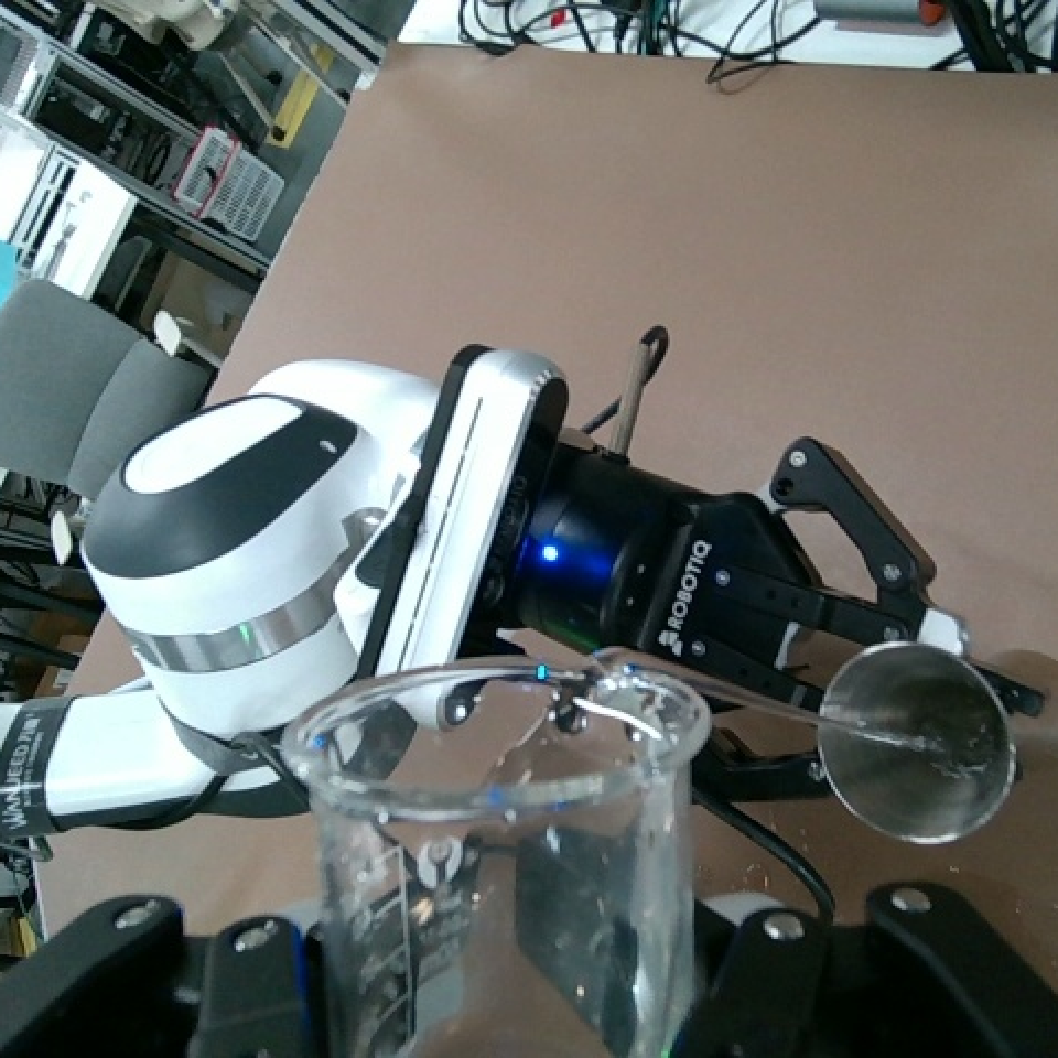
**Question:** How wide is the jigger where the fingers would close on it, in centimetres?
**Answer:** 5.2 centimeters

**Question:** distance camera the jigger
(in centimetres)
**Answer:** 24.3 centimeters

